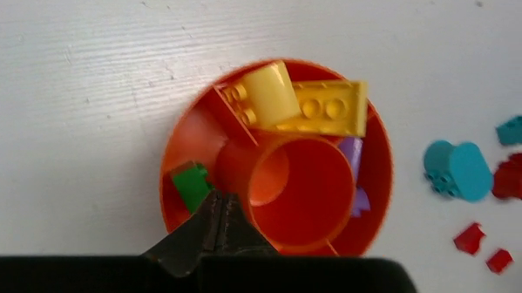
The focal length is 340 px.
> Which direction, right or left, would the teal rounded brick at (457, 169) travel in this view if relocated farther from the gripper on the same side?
right
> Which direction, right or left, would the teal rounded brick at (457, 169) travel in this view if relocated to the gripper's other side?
left
